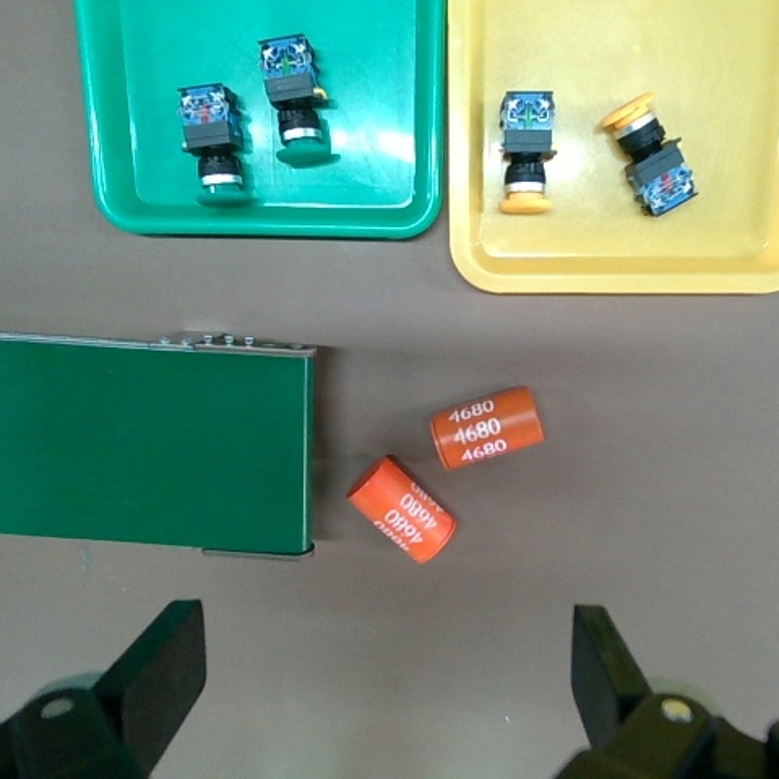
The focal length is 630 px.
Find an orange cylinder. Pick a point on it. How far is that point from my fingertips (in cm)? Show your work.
Where the fingertips would meet: pixel (394, 620), depth ≈ 16.4 cm
Orange cylinder: pixel (387, 494), depth ≈ 48.1 cm
Forward = object depth − fingertip depth = 48.1 − 16.4 = 31.7 cm
Right of the fingertips ≈ -2.6 cm
Down from the fingertips ≈ 1.8 cm
Distance = √(forward² + right² + down²) = √(31.7² + (-2.6)² + 1.8²) = 31.9 cm
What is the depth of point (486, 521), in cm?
53.5
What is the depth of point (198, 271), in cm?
48.9
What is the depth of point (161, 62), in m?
0.454
